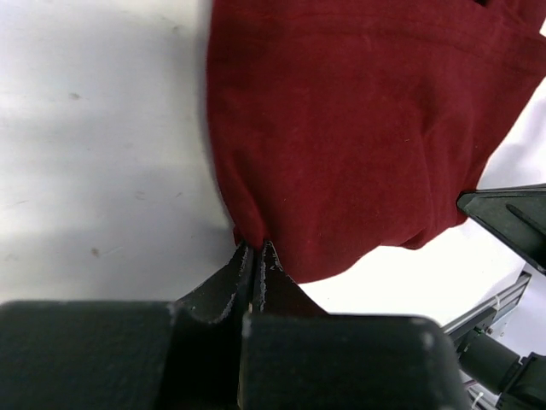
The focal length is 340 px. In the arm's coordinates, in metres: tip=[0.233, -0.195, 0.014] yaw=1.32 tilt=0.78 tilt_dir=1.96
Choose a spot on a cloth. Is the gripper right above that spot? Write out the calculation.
Cloth: at (361, 111)
Going straight down, the gripper lands at: (252, 242)
Offset right in the picture: about 0.060 m
Offset up in the picture: about 0.053 m
Picture right, in the arm's axes = (cos(yaw), sin(yaw)) = (cos(1.32), sin(1.32)) = (0.248, 0.969)
Picture up, in the arm's axes = (-sin(yaw), cos(yaw)) = (-0.969, 0.248)
Move = offset right * picture right + offset up * picture up = 0.060 * (0.248, 0.969) + 0.053 * (-0.969, 0.248) = (-0.036, 0.071) m
Target = tip + move = (0.233, -0.195) + (-0.036, 0.071) = (0.197, -0.124) m
Distance to move = sqrt((-0.036)^2 + 0.071^2) = 0.080 m
Lined up (within 0.02 m)? 0.080 >= 0.02, so no
